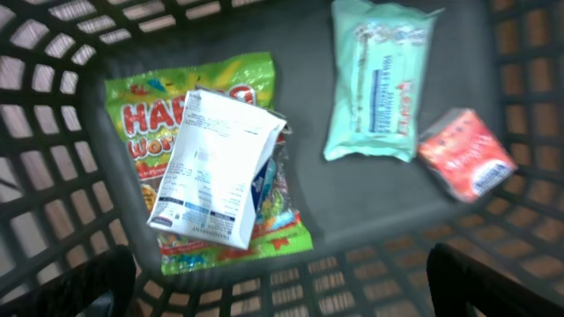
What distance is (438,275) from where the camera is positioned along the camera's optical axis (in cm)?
8.6

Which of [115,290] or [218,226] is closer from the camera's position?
[115,290]

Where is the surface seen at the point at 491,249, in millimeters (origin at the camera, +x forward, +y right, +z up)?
(222, 164, -71)

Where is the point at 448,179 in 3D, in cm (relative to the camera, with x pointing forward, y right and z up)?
(25.2, 14.7, -1.8)

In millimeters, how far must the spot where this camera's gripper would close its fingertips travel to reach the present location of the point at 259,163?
129

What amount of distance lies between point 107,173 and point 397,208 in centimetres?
26.7

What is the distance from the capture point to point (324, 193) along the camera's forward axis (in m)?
0.270

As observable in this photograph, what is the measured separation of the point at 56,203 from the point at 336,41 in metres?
0.238

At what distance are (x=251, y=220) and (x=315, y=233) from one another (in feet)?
0.258

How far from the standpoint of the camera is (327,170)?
0.876 feet

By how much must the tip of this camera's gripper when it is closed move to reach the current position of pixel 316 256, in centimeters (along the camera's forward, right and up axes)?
(17.7, 3.4, -5.9)

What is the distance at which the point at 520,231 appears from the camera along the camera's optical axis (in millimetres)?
227

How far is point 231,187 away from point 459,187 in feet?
0.656

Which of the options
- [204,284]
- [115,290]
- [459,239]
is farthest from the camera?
[204,284]

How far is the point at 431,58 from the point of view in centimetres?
25.7

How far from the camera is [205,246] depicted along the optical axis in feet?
0.849

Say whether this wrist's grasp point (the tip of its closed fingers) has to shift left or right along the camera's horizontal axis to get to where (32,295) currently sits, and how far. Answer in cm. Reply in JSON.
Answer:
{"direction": "left", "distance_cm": 5.4}

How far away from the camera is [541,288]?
18.2cm

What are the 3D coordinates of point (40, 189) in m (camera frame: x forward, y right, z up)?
(0.182, -0.155, -0.020)

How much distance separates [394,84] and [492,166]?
11.7 cm

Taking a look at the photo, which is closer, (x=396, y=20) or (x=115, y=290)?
(x=115, y=290)

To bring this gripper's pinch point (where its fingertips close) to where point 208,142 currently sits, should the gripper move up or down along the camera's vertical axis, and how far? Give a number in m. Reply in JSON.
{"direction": "up", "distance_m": 0.047}

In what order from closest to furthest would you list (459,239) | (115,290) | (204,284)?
1. (115,290)
2. (459,239)
3. (204,284)

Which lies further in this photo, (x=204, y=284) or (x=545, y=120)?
(x=204, y=284)

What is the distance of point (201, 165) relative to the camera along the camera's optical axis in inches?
8.57

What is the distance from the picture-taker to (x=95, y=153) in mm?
240

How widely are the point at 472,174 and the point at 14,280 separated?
0.332 m
